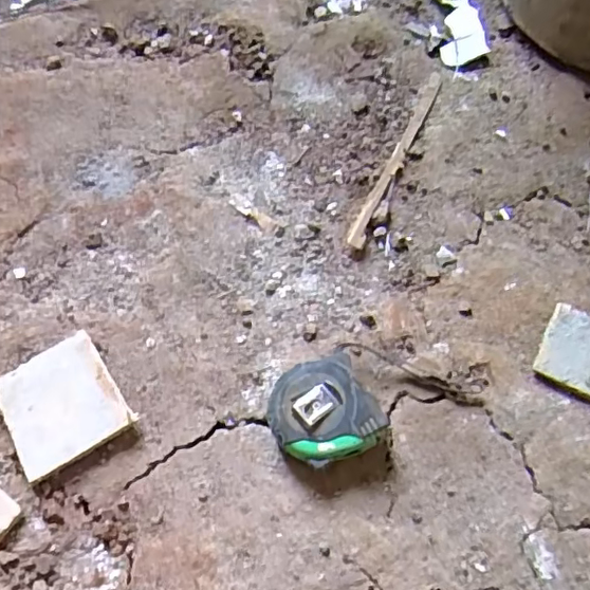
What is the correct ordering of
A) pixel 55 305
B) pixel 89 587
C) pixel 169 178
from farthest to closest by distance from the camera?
pixel 169 178
pixel 55 305
pixel 89 587

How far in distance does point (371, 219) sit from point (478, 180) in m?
0.101

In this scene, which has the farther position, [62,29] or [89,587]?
[62,29]

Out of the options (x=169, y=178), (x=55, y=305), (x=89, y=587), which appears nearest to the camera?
(x=89, y=587)

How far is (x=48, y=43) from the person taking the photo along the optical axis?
21.97 inches

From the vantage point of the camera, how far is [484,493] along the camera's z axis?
16.29 inches

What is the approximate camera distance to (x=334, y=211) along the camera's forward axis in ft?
1.697

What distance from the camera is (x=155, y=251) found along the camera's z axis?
0.488 metres

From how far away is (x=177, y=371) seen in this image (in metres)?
0.448

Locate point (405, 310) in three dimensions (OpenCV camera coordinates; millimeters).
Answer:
(86, 12, 474)

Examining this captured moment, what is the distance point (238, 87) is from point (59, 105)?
0.519 ft

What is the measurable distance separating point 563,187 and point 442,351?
0.192 m

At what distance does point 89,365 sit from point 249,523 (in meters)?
0.157

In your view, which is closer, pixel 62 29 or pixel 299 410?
pixel 299 410

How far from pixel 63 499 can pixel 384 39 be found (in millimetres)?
479

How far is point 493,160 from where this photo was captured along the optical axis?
53.1cm

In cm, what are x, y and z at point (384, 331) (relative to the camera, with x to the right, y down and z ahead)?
(6.8, 2.8, 46.3)

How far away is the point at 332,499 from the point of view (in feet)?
1.347

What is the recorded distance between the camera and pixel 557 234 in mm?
503

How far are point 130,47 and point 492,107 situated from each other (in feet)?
1.116

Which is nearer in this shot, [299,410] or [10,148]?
[299,410]

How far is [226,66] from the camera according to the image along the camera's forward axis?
1.826ft

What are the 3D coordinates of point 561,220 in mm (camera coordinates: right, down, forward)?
(223, -62, 509)
